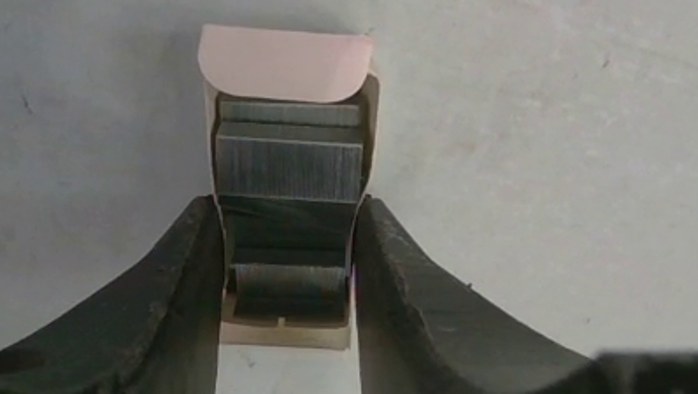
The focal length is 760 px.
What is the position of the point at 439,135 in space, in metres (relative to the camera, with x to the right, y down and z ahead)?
(0.017, -0.012, 0.147)

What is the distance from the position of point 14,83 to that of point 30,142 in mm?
13

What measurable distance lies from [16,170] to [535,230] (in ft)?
0.351

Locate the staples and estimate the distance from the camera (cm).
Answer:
[290,167], 13.4 cm

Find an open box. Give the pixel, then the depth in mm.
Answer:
(286, 67), 132 mm

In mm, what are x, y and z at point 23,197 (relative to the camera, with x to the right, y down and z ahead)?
(-69, 0, 155)

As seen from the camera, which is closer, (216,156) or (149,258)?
(149,258)

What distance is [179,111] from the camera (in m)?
0.145

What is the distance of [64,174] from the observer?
0.152 m

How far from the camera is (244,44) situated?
5.21 inches

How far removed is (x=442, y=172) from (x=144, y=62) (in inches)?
2.44

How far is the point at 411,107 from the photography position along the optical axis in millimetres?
144

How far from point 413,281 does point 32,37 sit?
8.9 cm

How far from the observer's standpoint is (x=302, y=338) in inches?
6.10

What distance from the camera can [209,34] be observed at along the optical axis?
0.132 m

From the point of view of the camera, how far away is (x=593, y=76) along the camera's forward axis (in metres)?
0.141

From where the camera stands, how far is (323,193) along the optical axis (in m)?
0.137

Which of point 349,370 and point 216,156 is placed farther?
point 349,370

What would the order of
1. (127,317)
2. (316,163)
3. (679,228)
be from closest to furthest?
(127,317) < (316,163) < (679,228)
